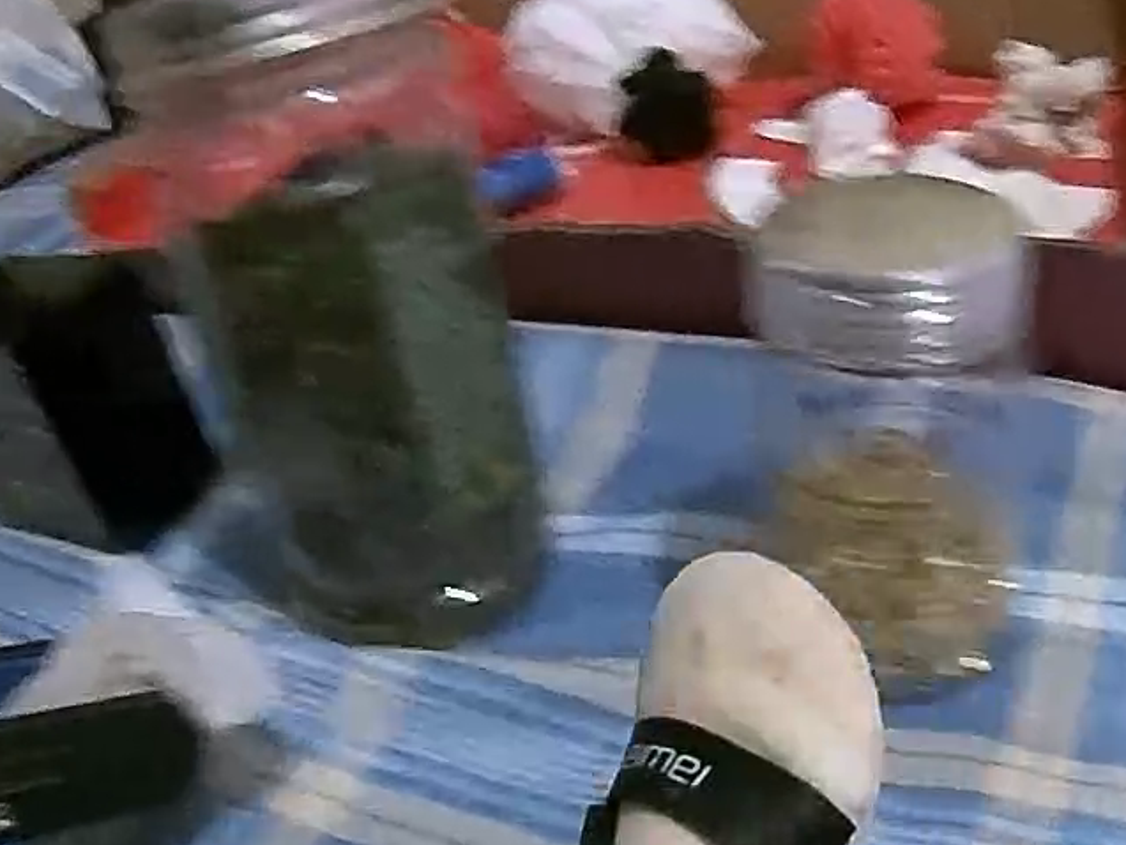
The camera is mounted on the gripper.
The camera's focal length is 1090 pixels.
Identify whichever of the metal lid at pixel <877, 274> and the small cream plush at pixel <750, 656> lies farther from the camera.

metal lid

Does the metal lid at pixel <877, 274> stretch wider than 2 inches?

No

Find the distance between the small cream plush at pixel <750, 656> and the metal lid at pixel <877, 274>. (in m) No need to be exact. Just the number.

0.06

